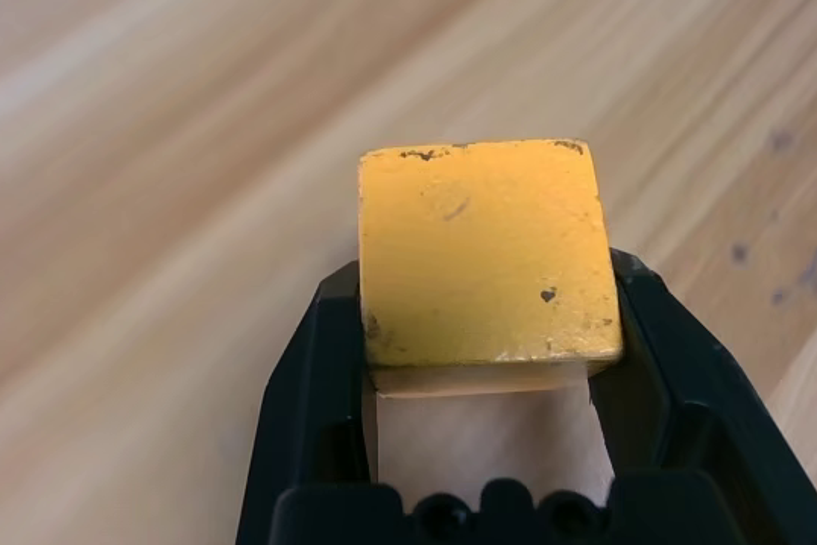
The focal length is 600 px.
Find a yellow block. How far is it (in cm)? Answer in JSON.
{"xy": [489, 287], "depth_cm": 10.1}
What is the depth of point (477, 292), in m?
0.10
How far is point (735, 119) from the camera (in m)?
0.18
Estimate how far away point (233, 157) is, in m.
0.18
